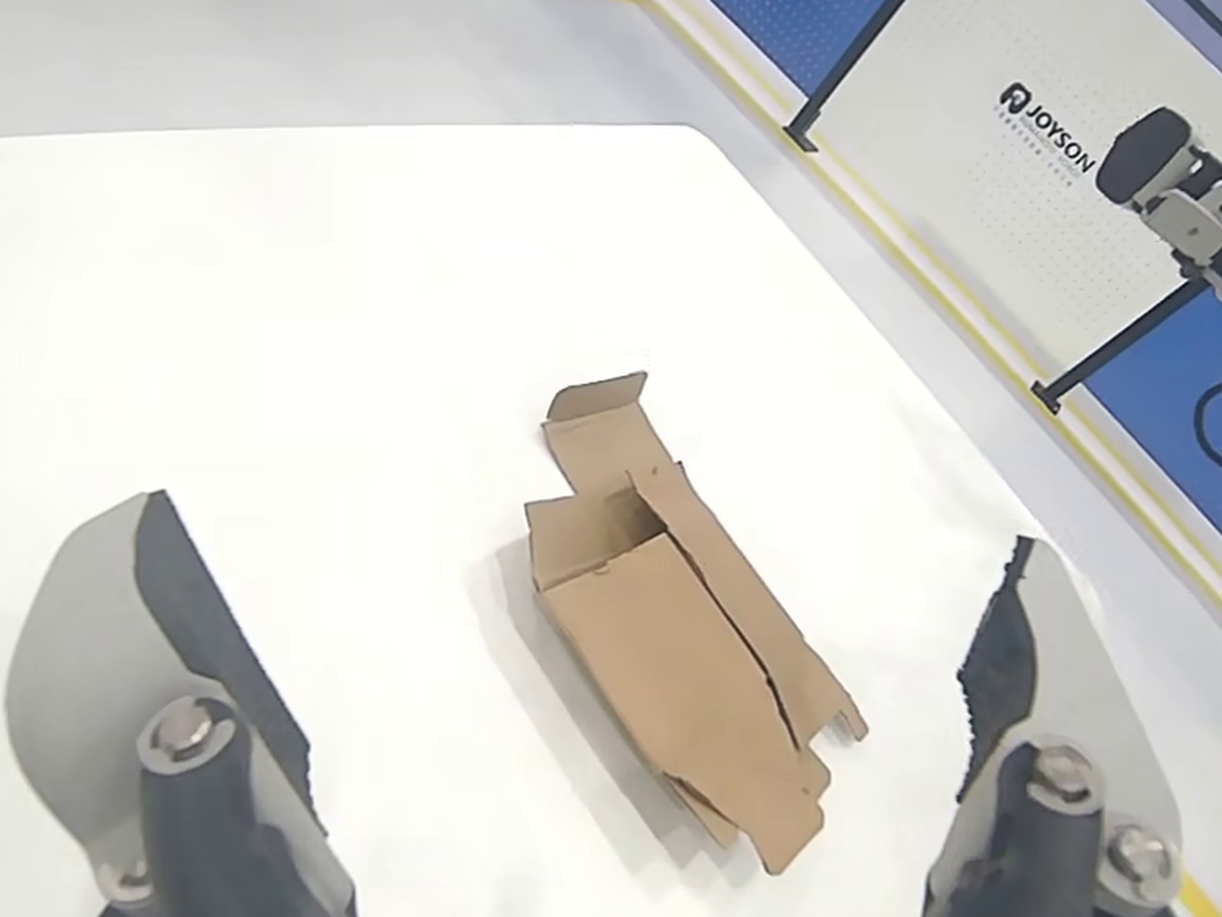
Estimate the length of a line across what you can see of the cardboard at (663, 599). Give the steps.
Real span ≈ 22.3 cm
Edges: (548, 418), (813, 836)
Span in the image = sqrt((813 - 548)^2 + (836 - 418)^2) = 495 px
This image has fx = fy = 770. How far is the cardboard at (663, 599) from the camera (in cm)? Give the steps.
Depth = focal length * real span / span in the image = 770 * 22.3 / 495 = 34.7 cm
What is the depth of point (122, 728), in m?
0.077
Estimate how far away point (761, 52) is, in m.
2.934
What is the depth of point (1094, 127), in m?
2.417
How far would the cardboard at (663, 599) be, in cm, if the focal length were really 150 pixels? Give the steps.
Depth = focal length * real span / span in the image = 150 * 22.3 / 495 = 6.8 cm
